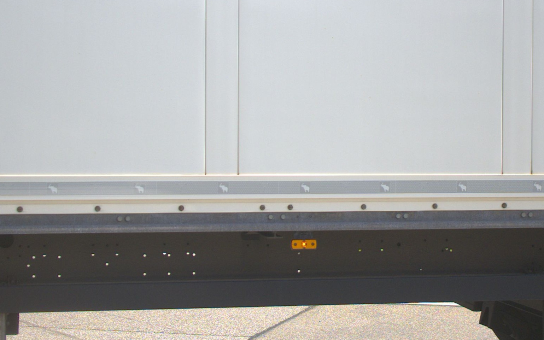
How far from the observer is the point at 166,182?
4.96 m

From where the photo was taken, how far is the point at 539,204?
487cm

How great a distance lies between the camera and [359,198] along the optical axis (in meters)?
4.73

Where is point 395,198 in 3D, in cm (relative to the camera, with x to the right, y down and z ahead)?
(48, 11, 475)

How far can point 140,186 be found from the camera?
4922 mm

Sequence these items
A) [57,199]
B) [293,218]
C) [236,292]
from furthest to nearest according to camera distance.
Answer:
[236,292]
[293,218]
[57,199]

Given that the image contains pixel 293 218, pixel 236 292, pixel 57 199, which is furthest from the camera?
pixel 236 292

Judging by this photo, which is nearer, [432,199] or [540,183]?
[432,199]

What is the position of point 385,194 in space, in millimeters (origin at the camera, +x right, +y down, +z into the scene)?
(445, 95, 4747)

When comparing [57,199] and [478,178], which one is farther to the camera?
[478,178]

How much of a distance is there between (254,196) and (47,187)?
2.74ft

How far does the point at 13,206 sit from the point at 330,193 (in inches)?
47.8

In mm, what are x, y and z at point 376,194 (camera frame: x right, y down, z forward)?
(414, 96, 4767)

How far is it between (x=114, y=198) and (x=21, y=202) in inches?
13.5

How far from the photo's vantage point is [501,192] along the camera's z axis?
4865mm

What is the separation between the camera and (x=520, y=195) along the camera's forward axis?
4.86m

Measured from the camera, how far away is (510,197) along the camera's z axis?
486 centimetres

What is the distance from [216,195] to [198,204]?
3.1 inches

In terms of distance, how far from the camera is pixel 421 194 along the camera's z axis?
4795 mm

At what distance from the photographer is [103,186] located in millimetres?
4878

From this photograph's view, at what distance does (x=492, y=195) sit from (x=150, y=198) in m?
1.37

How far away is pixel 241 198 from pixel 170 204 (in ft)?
0.89

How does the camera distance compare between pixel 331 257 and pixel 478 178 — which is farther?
pixel 478 178
